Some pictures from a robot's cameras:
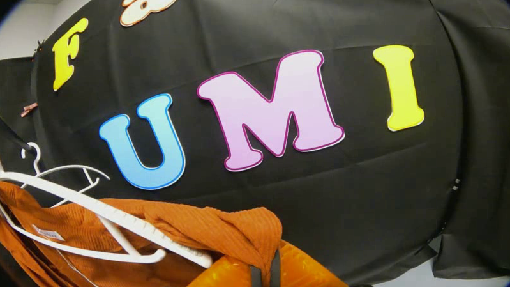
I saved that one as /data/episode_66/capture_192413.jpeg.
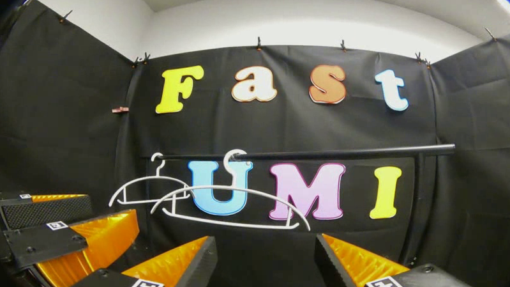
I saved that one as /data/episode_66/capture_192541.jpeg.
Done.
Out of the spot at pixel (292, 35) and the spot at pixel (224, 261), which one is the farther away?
spot at pixel (292, 35)
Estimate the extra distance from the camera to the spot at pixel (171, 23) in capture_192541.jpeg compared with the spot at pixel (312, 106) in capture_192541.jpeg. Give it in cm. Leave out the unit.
39.8
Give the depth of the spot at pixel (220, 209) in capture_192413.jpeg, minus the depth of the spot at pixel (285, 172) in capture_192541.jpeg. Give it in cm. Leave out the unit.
-30.8
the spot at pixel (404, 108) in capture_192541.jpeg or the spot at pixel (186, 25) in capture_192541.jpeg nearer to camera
spot at pixel (404, 108) in capture_192541.jpeg
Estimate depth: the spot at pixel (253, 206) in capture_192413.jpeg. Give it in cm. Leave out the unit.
59.7
